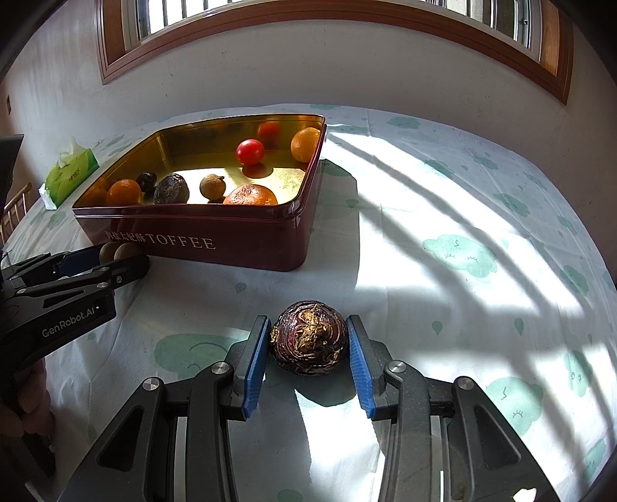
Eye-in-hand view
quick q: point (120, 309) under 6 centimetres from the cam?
No.

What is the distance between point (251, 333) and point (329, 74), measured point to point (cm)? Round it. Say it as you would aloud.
Sixty centimetres.

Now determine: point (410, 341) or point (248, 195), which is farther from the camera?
Point (248, 195).

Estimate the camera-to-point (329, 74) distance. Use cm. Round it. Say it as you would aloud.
Forty-four centimetres.

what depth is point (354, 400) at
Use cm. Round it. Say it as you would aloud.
Ten centimetres.

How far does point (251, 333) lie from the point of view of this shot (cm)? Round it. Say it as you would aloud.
Ten centimetres.

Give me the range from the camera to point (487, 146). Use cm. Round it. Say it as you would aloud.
Thirty-three centimetres.

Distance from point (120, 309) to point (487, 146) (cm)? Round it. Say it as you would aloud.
Sixty centimetres.

